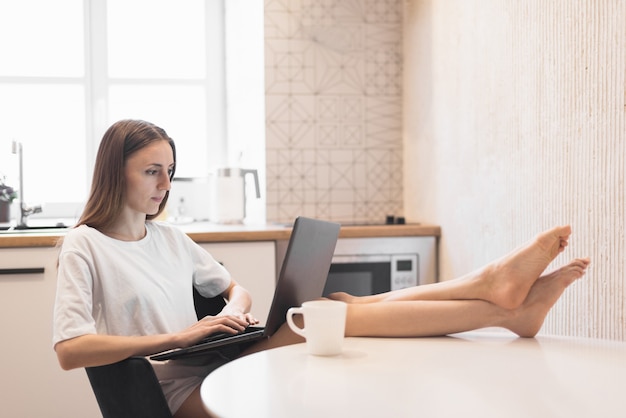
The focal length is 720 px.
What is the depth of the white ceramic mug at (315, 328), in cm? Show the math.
Edge pixels: (286, 321), (346, 321)
Real size ≈ 9.9 cm
Apparent size = 346 - 286 = 60 px
Distance = focal length × real size / apparent size = 720 × 9.9 / 60 = 118.8 cm
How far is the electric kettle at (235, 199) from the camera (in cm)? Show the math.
Edge pixels: (235, 167), (235, 223)
Real size ≈ 24.3 cm
Apparent size = 223 - 167 = 56 px
Distance = focal length × real size / apparent size = 720 × 24.3 / 56 = 312.4 cm
